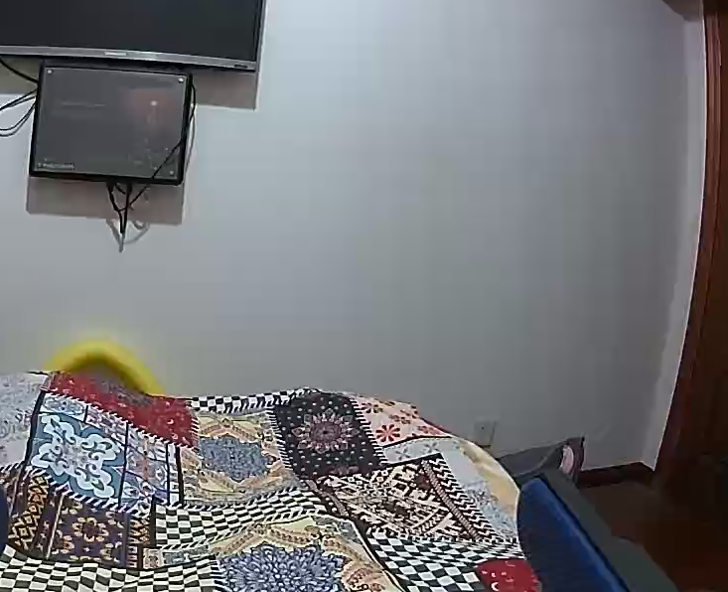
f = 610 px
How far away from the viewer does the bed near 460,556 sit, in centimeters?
64.3 centimeters.
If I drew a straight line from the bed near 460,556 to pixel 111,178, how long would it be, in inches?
48.4 inches.
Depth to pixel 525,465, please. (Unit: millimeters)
1801 millimeters.
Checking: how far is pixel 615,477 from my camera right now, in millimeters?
2282 millimeters.
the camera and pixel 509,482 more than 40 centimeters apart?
Yep.
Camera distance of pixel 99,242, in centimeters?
149.5 centimeters.
